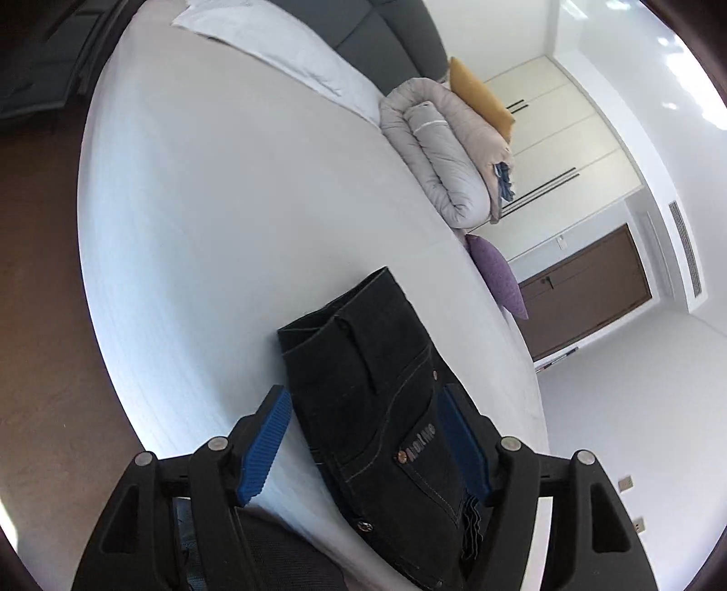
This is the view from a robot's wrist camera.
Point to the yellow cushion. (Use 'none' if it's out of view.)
[481, 95]
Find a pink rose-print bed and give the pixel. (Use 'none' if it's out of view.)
none
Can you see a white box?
no
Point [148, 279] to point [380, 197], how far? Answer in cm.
50.3
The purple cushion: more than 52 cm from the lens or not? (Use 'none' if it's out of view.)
yes
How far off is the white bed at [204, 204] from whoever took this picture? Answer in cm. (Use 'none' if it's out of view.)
20.5
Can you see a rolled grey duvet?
yes
